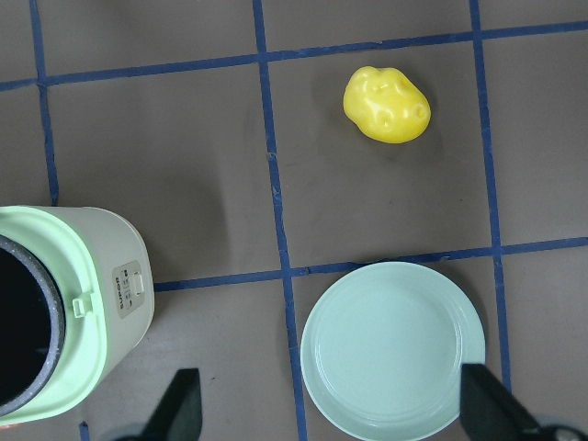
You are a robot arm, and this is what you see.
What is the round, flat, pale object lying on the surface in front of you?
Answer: A white plate
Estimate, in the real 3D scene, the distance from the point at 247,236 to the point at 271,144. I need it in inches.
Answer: roughly 4.2 inches
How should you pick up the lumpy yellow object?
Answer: Close your jaws gently around its sides, since its rounded, uneven shape could slip or roll.
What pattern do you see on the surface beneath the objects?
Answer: The grey-brown surface is divided into a grid by dark blue lines.
